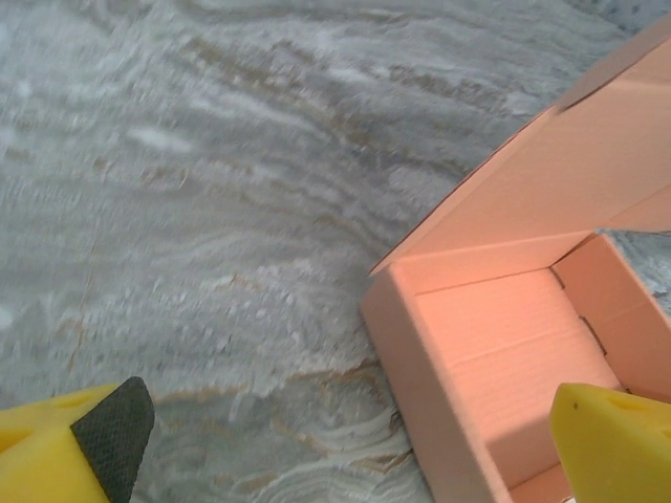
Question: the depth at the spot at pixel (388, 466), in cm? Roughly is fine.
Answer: 17

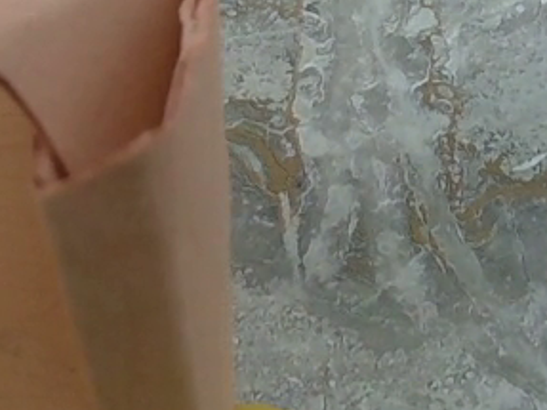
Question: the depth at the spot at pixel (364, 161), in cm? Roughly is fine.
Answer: 19

